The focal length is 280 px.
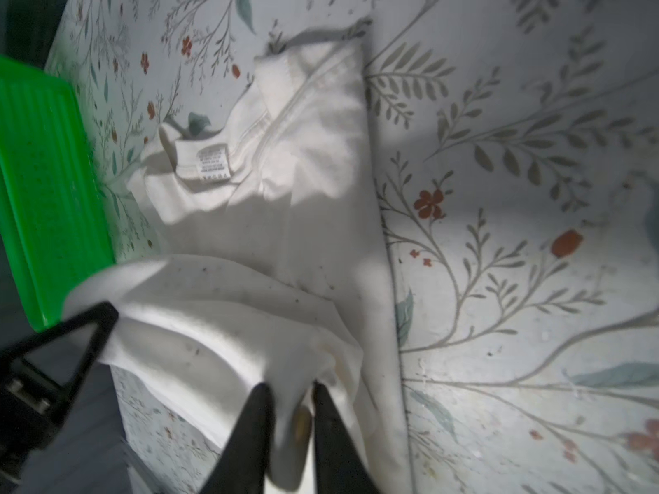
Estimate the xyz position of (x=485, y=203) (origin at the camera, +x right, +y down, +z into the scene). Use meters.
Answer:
(0.062, -0.017, 0.122)

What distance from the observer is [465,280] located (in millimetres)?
132

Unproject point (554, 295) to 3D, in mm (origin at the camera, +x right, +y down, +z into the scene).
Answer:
(83, 17, 117)

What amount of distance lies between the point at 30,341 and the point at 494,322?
0.273 m

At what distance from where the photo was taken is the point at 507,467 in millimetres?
140

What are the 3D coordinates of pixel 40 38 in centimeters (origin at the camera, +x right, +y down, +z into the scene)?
(-47.5, -32.3, 38.4)

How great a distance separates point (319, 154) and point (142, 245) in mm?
294

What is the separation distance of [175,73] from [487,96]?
230 millimetres

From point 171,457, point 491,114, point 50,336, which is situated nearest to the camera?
point 491,114

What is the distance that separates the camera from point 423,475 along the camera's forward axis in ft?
0.538

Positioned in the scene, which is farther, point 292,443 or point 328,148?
point 328,148

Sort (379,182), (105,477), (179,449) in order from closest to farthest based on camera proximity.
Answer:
(379,182) → (179,449) → (105,477)

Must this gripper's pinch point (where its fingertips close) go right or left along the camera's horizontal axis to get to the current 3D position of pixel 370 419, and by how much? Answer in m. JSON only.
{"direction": "right", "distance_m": 0.036}

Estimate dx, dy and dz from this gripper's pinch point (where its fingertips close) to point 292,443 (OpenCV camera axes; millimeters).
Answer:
(4, 3, -16)

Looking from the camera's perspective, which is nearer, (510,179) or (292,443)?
(292,443)

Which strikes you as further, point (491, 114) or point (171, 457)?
point (171, 457)

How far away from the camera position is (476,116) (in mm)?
118

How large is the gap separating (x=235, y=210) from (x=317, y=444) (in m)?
0.154

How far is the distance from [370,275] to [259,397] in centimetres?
7.9

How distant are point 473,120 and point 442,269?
6.0 cm

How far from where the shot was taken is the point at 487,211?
0.123 meters

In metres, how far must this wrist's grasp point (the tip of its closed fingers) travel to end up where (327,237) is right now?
0.076

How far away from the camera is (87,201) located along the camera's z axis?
351 millimetres

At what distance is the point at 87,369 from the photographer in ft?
0.594

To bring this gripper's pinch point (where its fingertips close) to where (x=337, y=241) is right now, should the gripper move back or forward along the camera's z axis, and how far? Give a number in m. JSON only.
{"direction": "forward", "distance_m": 0.051}

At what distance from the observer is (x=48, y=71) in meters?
0.399

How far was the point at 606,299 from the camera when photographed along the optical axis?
111 mm
